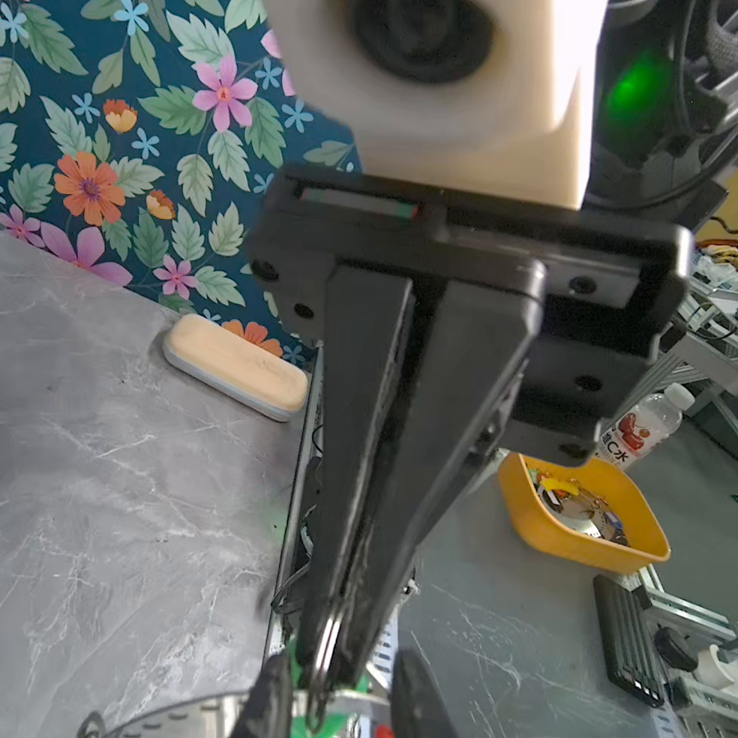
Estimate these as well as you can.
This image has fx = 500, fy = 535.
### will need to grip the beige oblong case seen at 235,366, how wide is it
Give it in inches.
Approximately 2.7 in.

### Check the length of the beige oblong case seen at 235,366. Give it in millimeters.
Best guess, 178 mm.

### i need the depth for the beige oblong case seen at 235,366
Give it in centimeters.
Depth: 59.6 cm.

